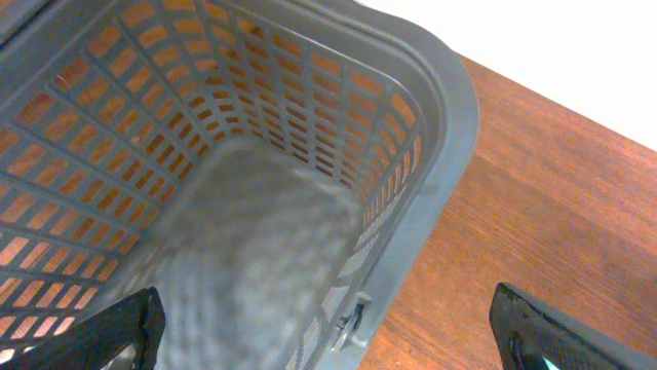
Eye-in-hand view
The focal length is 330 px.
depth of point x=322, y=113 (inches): 13.9
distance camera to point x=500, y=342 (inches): 3.5
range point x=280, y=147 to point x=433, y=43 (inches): 11.0
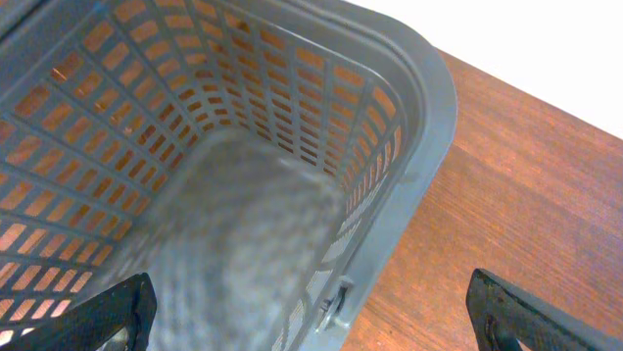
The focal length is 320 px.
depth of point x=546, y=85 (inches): 19.1
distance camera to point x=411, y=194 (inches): 6.5
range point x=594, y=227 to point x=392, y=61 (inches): 16.7
